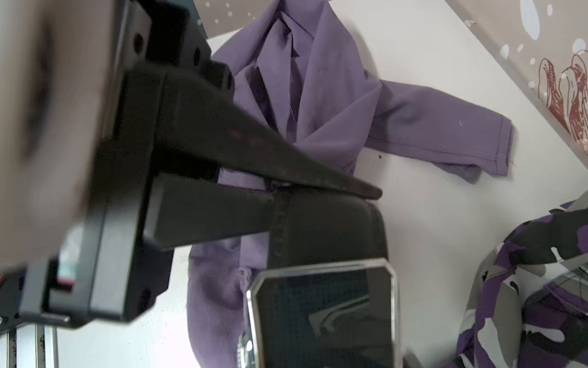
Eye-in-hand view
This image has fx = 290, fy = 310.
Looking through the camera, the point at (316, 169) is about 104 millimetres away.
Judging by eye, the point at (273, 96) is 422 millimetres from the camera.
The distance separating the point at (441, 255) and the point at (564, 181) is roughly 211 millimetres.
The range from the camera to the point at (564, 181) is 360 millimetres.
